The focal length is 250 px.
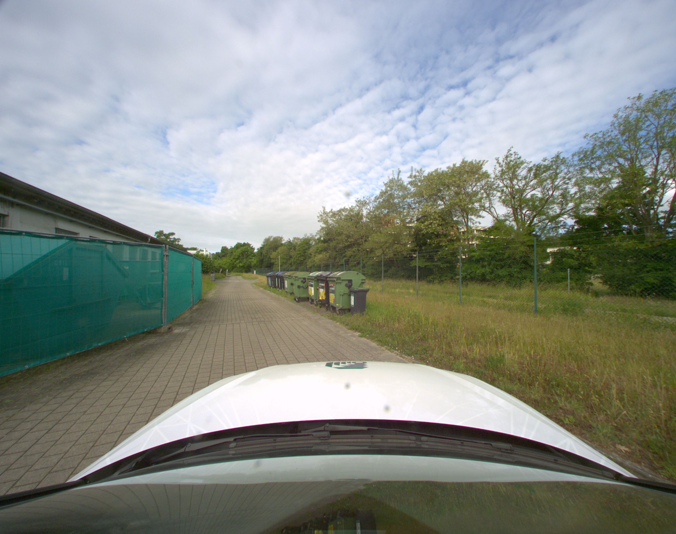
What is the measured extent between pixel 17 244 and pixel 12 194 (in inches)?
297

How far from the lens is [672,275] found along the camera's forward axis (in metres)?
12.9

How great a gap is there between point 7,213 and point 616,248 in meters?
27.8

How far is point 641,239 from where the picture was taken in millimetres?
14414

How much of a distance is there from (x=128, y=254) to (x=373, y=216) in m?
32.7

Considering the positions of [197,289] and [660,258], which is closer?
[197,289]

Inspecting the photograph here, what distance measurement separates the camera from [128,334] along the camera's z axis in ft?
15.9

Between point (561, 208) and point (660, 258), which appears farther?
point (561, 208)

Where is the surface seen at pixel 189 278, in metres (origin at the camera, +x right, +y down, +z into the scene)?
(-5.25, 0.44, 8.67)

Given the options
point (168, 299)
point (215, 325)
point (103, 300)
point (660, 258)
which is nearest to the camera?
point (103, 300)

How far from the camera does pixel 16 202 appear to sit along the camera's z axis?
7760mm

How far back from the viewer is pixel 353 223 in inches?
1864

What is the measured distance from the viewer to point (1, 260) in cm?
317

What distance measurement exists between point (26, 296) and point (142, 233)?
54.9ft

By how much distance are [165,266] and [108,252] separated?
4.64 ft

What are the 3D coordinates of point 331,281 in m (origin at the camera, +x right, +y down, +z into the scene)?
(-0.39, 0.53, 8.73)

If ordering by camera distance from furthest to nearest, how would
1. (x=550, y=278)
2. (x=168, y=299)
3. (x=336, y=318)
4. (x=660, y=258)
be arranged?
(x=550, y=278) > (x=660, y=258) > (x=336, y=318) > (x=168, y=299)

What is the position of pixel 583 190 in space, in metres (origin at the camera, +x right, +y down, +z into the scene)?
(15.25, -4.68, 16.02)

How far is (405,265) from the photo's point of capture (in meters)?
32.7

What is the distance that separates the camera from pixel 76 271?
3.99 meters

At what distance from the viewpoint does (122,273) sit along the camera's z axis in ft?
15.6

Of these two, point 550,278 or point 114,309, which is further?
point 550,278

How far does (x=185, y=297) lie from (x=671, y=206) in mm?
22017
